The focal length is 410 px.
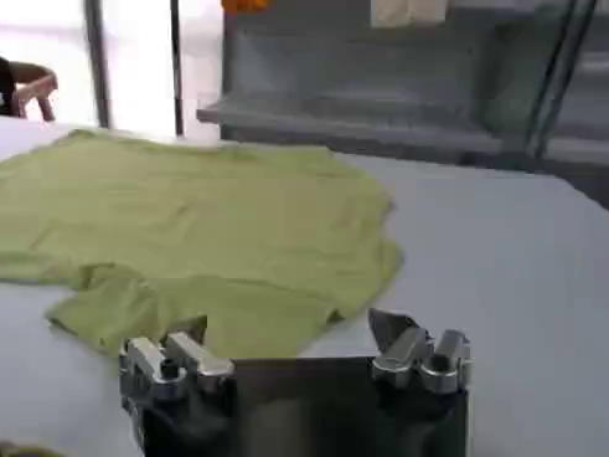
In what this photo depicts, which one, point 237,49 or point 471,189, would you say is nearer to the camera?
point 471,189

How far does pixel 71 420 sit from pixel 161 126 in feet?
6.388

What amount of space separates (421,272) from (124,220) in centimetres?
27.9

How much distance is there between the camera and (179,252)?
0.343 meters

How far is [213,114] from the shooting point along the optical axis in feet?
4.040

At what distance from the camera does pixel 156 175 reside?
19.85 inches

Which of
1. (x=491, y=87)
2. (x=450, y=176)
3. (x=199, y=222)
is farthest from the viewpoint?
(x=491, y=87)

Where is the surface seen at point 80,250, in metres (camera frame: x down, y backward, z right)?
(0.018, -0.336, -0.190)

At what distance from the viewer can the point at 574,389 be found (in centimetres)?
23.6

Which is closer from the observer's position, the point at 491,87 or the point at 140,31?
the point at 491,87

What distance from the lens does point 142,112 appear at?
76.76 inches

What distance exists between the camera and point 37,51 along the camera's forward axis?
1923 millimetres

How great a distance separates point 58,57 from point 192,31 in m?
0.731

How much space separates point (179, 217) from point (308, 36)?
127.8 centimetres

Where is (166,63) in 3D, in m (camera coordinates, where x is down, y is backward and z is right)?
(-0.739, -1.825, -0.622)

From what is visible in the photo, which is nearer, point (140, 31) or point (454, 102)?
point (454, 102)

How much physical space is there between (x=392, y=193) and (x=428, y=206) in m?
0.046

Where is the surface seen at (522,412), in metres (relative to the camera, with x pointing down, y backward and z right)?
(0.097, -0.220, 0.115)

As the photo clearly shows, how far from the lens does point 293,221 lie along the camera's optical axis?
1.339ft

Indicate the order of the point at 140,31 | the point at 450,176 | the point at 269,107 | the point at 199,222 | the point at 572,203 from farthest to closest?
the point at 140,31, the point at 269,107, the point at 450,176, the point at 572,203, the point at 199,222

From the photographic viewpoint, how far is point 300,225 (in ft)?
1.313

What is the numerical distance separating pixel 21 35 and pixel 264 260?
225.9 centimetres

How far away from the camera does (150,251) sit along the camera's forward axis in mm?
342
